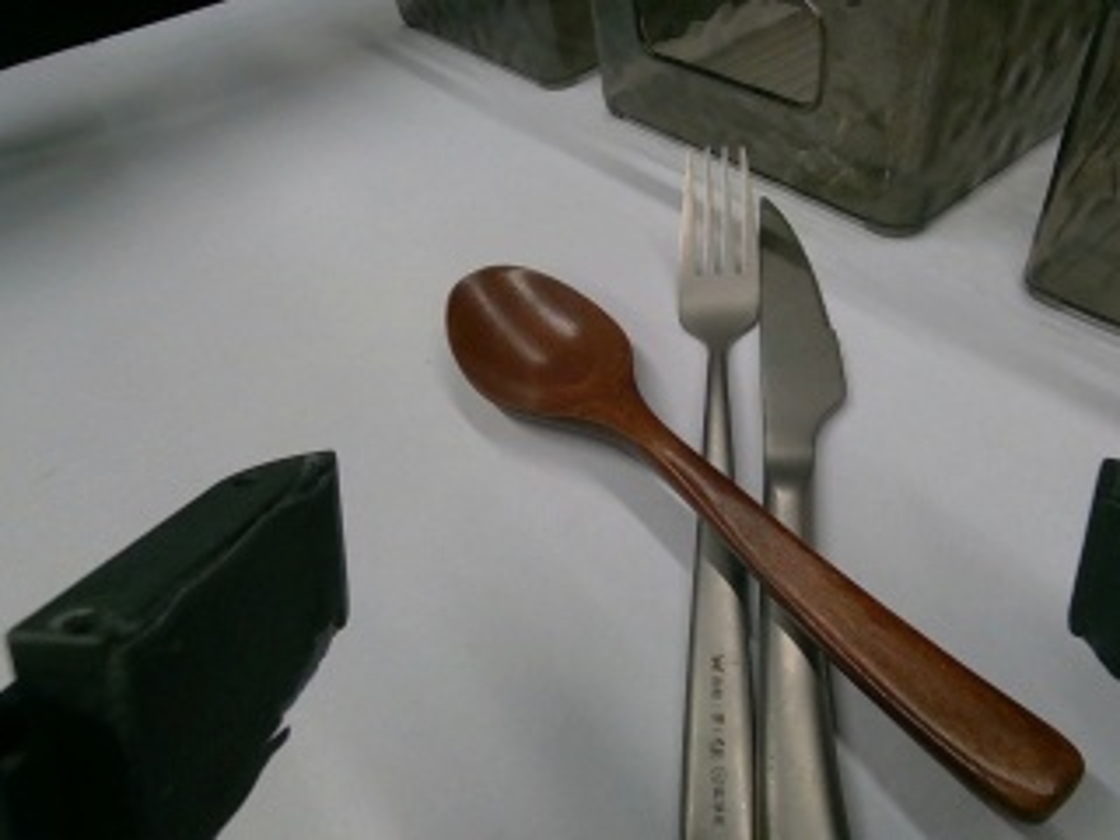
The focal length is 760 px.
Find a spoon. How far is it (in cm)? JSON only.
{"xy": [544, 358], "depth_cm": 18.9}
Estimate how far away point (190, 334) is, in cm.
24.6
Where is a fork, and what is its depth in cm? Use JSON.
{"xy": [719, 232], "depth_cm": 24.3}
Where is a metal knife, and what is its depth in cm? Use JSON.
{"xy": [813, 796], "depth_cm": 12.6}
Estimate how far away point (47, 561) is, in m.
0.188
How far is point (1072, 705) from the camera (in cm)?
13.2
